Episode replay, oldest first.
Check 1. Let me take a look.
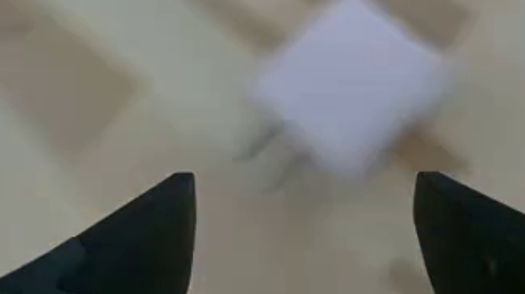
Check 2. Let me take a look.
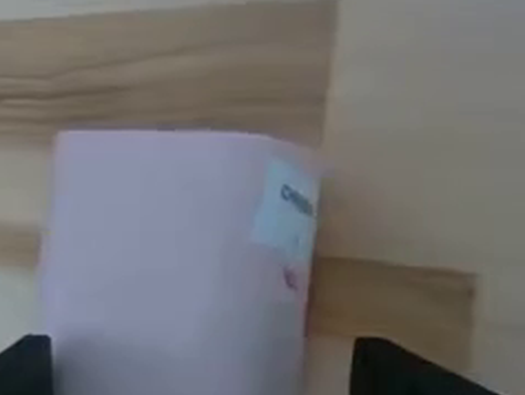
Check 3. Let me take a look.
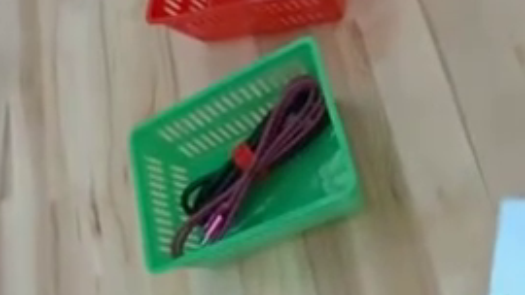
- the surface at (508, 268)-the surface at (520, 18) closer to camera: surface at (508, 268)
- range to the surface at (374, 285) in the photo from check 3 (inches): 15
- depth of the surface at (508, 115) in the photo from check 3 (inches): 15
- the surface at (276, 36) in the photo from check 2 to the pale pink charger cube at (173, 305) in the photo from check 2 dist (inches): 2
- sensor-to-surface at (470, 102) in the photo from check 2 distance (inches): 5
